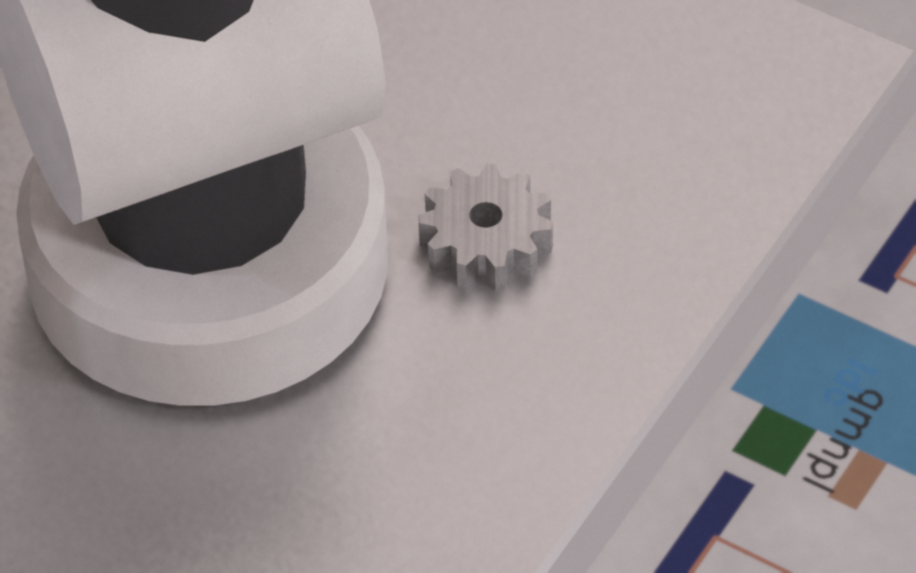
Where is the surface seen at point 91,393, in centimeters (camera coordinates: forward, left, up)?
(96.2, 10.1, -3.0)

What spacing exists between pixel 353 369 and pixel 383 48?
121 mm

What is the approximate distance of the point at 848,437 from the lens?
1747mm

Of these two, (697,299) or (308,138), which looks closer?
(308,138)

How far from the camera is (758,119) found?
102.0 cm

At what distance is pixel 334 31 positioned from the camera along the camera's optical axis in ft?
2.906

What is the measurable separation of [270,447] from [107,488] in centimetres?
4.6

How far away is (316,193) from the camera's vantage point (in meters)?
0.960

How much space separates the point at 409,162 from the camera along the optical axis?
1013 mm

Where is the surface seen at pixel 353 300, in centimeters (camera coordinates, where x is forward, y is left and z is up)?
(95.4, 2.9, -0.4)

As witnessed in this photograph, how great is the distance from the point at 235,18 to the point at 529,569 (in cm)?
16.7

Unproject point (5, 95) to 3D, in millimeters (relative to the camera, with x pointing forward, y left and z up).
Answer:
(1033, 134, 57)

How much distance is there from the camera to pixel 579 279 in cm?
98.4

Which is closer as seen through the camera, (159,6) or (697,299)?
(159,6)

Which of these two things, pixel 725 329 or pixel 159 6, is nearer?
pixel 159 6

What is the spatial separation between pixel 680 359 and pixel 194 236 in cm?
14.1

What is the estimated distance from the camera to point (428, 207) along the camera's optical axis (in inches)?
39.15

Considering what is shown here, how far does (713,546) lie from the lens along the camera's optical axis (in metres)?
1.708

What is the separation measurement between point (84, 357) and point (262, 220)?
65 mm

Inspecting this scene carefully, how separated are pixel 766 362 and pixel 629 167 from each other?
0.779m

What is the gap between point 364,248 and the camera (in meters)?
0.951
